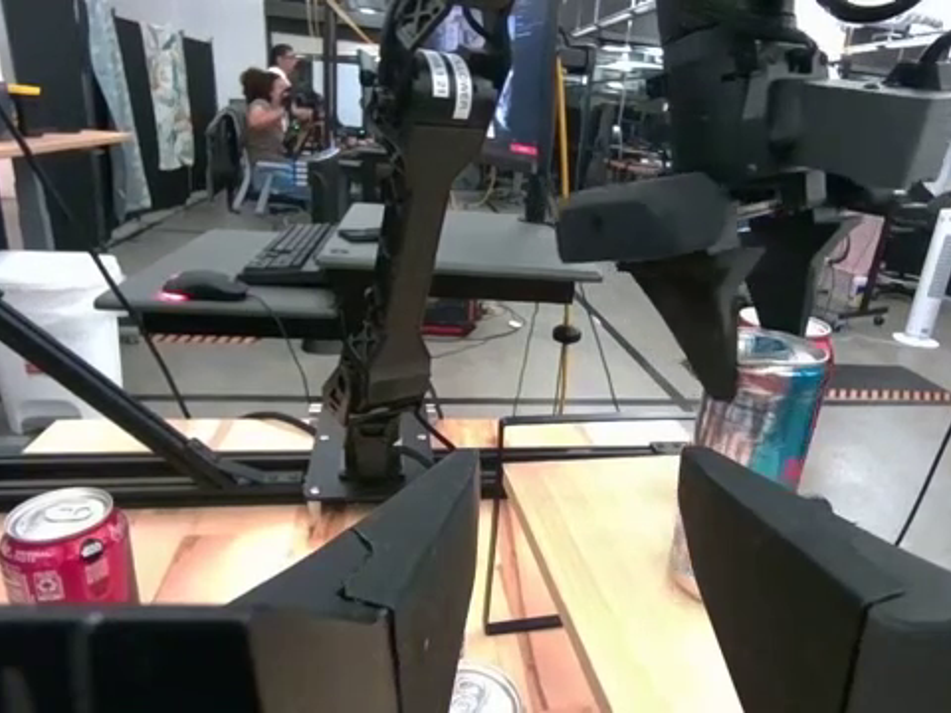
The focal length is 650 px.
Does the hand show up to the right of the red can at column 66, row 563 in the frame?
yes

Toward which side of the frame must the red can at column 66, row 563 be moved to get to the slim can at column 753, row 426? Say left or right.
right

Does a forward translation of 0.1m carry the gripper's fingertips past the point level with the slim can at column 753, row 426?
no

